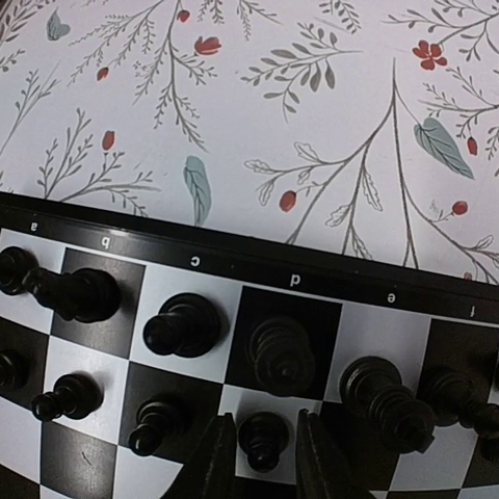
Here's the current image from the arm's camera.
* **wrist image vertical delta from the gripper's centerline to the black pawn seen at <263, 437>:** Down by 2 mm
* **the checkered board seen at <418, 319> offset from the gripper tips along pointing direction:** 24 mm
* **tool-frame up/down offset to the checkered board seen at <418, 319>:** Up by 20 mm
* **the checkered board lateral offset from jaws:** Right by 51 mm
